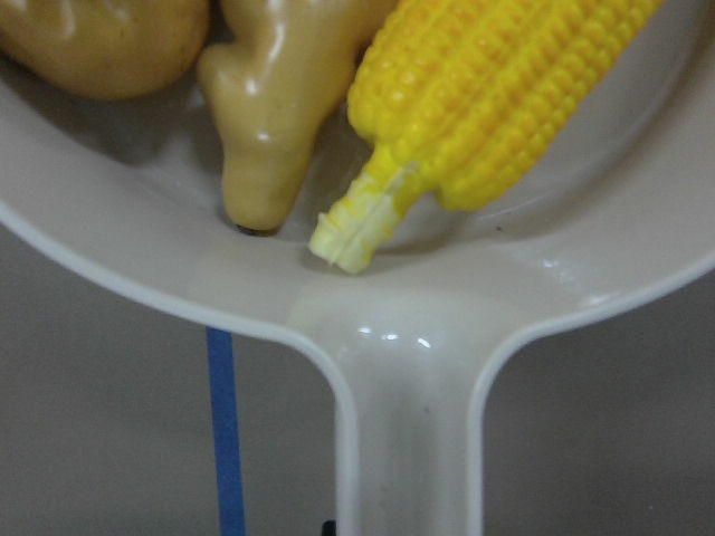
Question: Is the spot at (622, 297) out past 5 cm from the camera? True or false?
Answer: true

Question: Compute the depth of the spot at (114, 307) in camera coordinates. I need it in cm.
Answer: 20.9 cm

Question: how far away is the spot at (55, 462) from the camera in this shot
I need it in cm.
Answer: 21.2 cm

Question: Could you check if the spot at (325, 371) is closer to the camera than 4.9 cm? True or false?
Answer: false

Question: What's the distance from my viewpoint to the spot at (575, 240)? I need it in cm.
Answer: 13.8 cm

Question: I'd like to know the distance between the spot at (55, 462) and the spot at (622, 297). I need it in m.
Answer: 0.219 m

